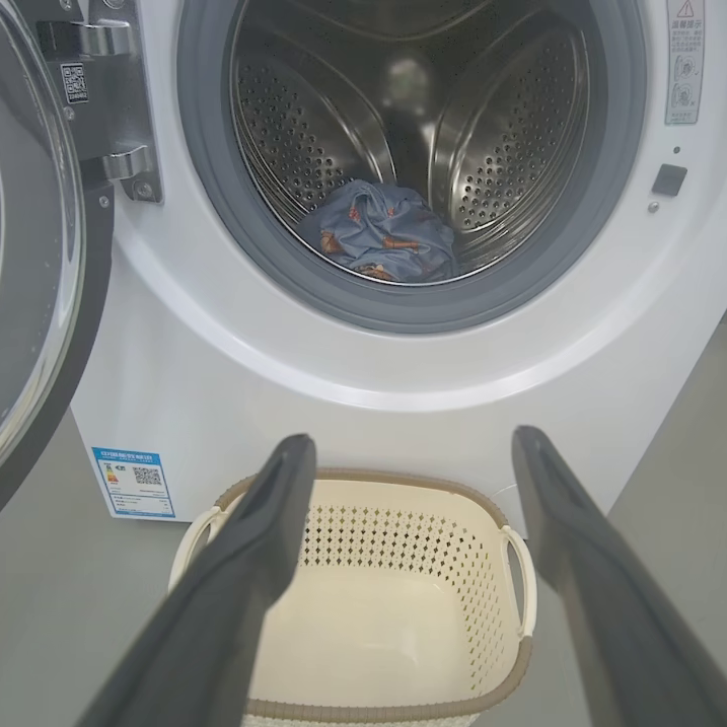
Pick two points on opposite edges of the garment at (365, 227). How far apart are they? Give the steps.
Actual span ≈ 16.0 cm
Endpoints: (309, 215), (451, 247)
Span in pixels = √((451 − 309)² + (247 − 215)²) = 146 px
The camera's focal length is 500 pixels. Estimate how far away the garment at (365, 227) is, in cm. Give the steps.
Distance from the camera = focal length × actual span / span in pixels = 500 × 16.0 / 146 = 54.8 cm
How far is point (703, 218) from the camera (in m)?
0.395
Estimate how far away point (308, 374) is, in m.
0.468
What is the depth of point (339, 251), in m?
0.540
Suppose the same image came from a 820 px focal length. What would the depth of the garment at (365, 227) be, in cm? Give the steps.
Distance from the camera = focal length × actual span / span in pixels = 820 × 16.0 / 146 = 89.9 cm
